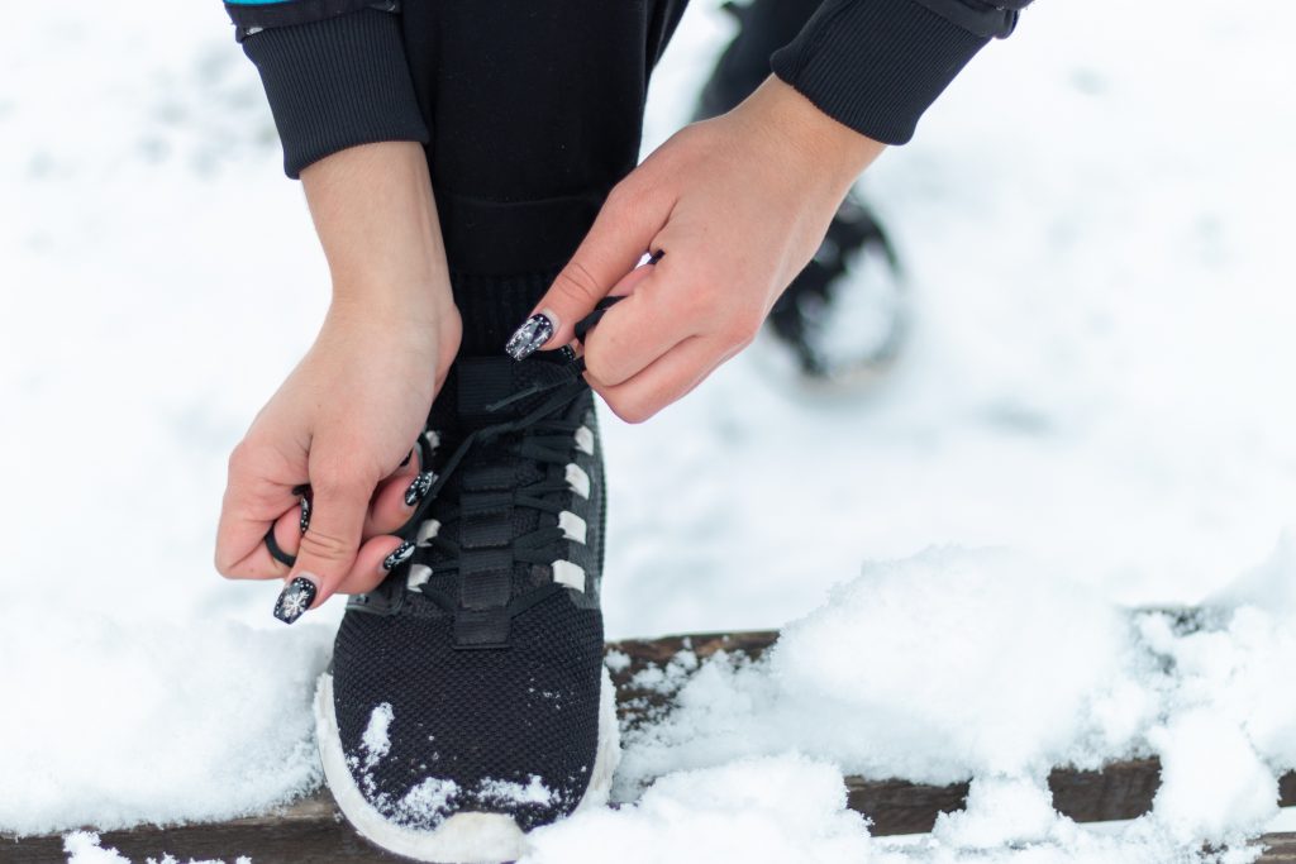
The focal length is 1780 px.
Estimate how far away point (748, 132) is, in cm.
69.5
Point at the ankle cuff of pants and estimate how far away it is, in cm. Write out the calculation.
Position in the image: (515, 230)
Opposite edges: (442, 237), (592, 223)
Size in the image = sqrt((592 - 442)^2 + (237 - 223)^2) = 151 px
Actual size: about 6.6 cm
Distance = focal length * actual size / size in the image = 1780 * 6.6 / 151 = 77.8 cm
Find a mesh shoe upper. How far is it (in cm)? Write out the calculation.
Position in the image: (487, 611)
Opposite edges: (441, 821), (538, 359)
Size in the image = sqrt((538 - 441)^2 + (821 - 359)^2) = 472 px
Actual size: about 19.4 cm
Distance = focal length * actual size / size in the image = 1780 * 19.4 / 472 = 73.2 cm
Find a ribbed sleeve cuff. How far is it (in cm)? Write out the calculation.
Position in the image: (336, 85)
Opposite edges: (244, 52), (417, 100)
Size in the image = sqrt((417 - 244)^2 + (100 - 52)^2) = 180 px
Actual size: about 7.0 cm
Distance = focal length * actual size / size in the image = 1780 * 7.0 / 180 = 69.2 cm
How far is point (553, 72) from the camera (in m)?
0.74
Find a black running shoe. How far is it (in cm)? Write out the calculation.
Position in the image: (846, 304)
Opposite edges: (827, 383), (865, 206)
Size in the image = sqrt((865 - 827)^2 + (383 - 206)^2) = 181 px
Actual size: about 10.9 cm
Distance = focal length * actual size / size in the image = 1780 * 10.9 / 181 = 107.2 cm
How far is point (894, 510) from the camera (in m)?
0.99
